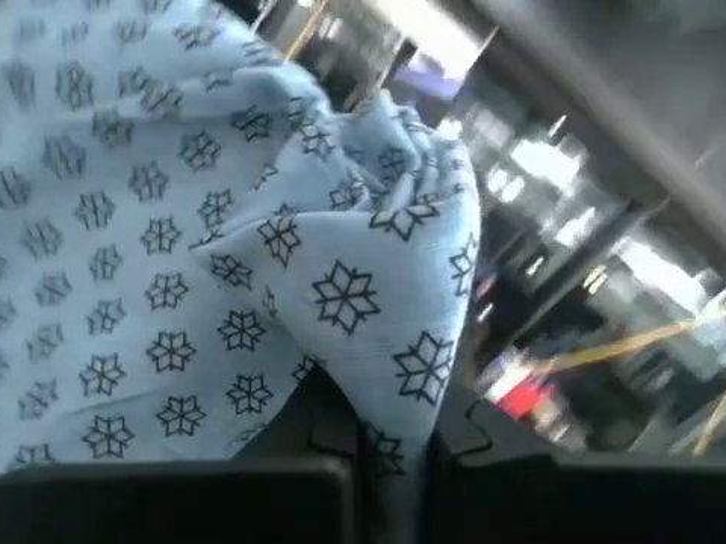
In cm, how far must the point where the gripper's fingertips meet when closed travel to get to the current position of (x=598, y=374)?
365.7

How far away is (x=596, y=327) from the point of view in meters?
3.343

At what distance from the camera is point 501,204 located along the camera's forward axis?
10.910ft

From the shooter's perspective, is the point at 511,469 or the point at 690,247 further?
the point at 690,247

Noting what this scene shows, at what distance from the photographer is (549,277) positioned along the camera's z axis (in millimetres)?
3349

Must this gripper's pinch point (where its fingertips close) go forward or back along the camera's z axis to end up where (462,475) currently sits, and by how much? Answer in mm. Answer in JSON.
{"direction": "back", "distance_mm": 51}

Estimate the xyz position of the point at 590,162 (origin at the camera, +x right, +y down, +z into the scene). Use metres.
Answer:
(1.430, -0.692, 3.204)

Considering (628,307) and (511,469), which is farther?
(628,307)

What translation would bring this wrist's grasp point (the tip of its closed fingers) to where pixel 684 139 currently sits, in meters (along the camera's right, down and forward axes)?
(1.935, -0.820, 2.991)

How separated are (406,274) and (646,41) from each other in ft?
11.973

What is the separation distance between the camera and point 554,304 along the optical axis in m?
3.369

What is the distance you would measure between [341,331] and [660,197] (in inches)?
143.72

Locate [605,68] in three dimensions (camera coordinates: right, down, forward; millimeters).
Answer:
(1465, -1233, 3079)

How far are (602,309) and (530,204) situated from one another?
0.833 meters

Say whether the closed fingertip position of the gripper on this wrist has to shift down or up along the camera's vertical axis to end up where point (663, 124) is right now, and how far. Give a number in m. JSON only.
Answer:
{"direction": "up", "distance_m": 0.913}

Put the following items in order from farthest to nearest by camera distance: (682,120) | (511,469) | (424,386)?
(682,120) → (424,386) → (511,469)

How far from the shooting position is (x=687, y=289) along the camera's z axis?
3246mm

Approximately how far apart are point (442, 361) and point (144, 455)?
0.239ft

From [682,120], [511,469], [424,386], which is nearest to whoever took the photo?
[511,469]

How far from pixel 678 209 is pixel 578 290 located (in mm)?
763

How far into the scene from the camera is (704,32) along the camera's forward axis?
2972 mm

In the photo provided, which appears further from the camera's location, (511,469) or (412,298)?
(412,298)

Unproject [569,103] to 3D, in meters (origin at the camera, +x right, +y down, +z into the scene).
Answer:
(1.277, -1.048, 3.147)

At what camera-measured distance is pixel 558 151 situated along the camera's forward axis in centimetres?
321.9

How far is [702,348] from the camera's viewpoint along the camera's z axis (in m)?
3.274

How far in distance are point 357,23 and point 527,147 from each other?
4.333ft

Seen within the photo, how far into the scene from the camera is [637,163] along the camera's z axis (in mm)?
3166
